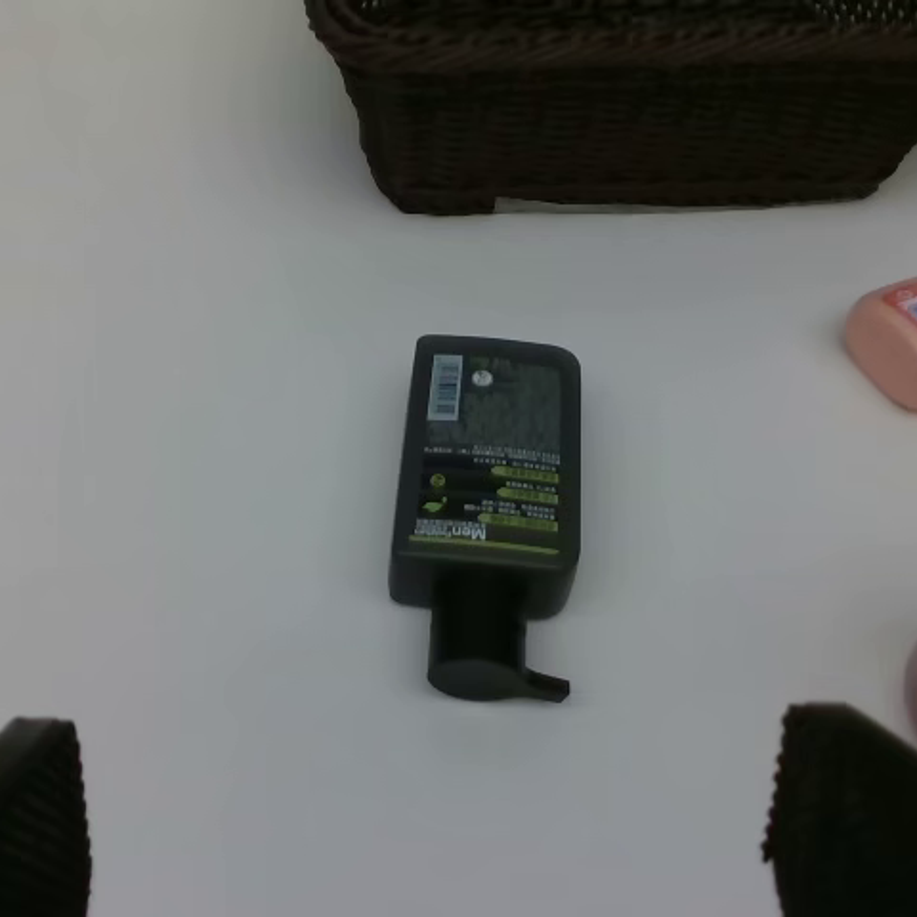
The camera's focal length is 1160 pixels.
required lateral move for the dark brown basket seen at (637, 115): right
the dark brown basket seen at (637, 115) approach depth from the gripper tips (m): 0.39
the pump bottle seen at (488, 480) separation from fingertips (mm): 282
